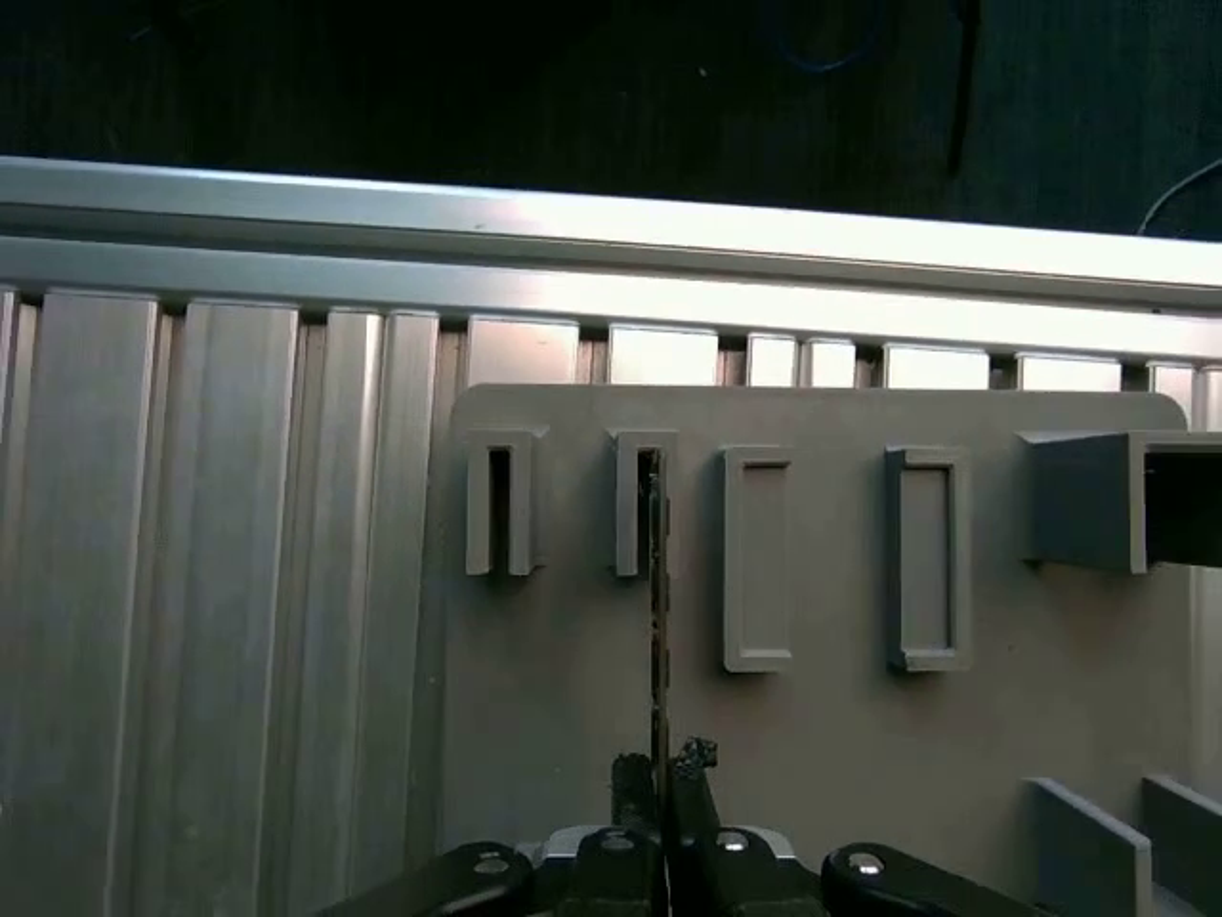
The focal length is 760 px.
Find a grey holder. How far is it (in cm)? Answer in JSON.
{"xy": [1121, 501], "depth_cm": 17.4}
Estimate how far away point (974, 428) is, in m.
0.210
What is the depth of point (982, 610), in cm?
20.8
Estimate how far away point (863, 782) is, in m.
0.206
